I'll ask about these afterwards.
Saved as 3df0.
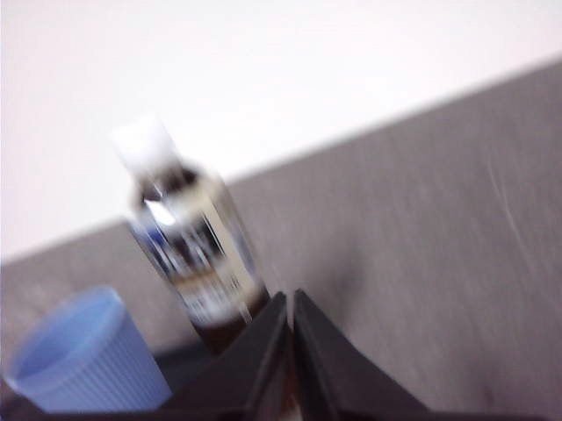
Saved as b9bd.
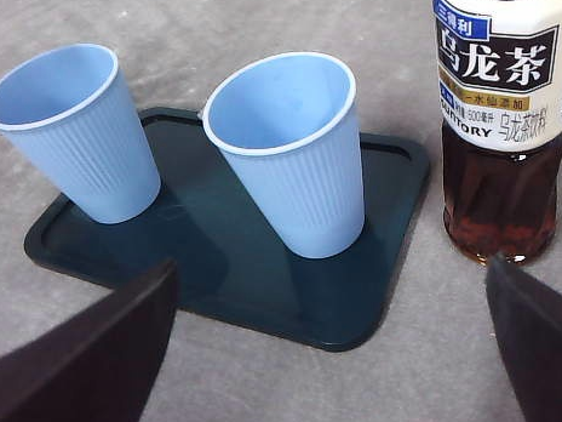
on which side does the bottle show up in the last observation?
right
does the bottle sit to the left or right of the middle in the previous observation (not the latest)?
left
